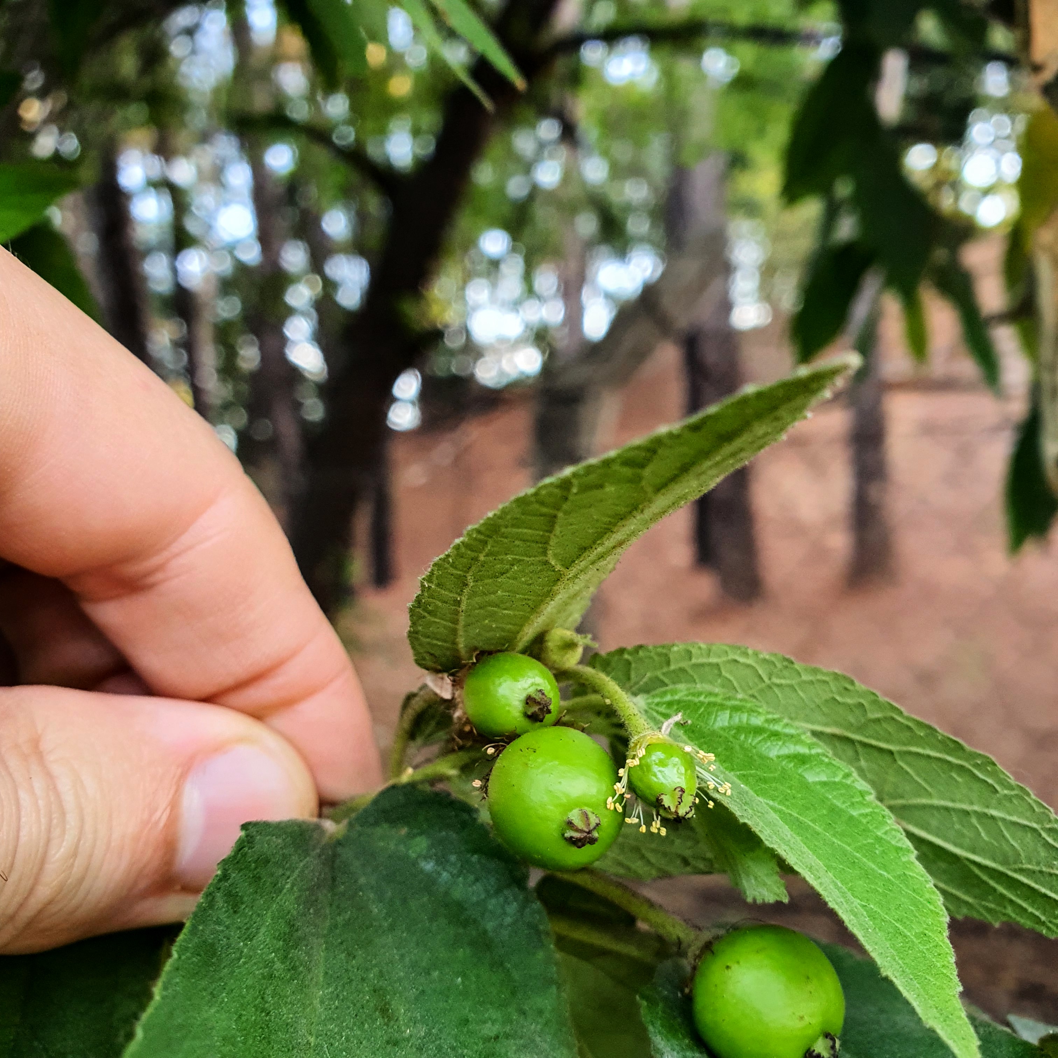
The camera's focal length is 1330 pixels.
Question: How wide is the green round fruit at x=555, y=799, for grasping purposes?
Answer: 1.4 cm

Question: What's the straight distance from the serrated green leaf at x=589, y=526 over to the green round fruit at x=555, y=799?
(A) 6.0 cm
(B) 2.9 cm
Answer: B

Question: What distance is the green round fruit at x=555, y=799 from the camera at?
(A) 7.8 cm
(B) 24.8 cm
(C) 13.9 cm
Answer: C

